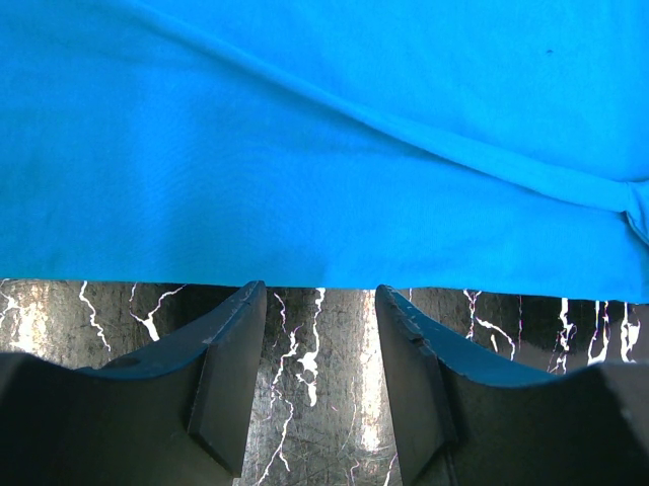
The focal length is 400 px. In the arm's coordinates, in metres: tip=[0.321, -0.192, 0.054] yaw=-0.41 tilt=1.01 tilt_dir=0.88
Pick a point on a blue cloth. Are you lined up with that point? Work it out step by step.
Blue cloth: pixel (451, 144)
Going straight down, the gripper lands at: (283, 293)
Offset right in the picture ≈ 0.097 m
Offset up in the picture ≈ 0.086 m
Picture right, in the arm's axes = (cos(yaw), sin(yaw)) = (cos(-0.41), sin(-0.41)) = (0.917, -0.399)
Picture up, in the arm's axes = (-sin(yaw), cos(yaw)) = (0.399, 0.917)
Move = offset right · picture right + offset up · picture up = 0.097 · (0.917, -0.399) + 0.086 · (0.399, 0.917) = (0.123, 0.040) m
Target = tip + move = (0.321, -0.192) + (0.123, 0.040) = (0.444, -0.152) m
Distance to move = √(0.123² + 0.040²) = 0.129 m
Lined up (within 0.02 m)? 0.129 ≥ 0.02, so no
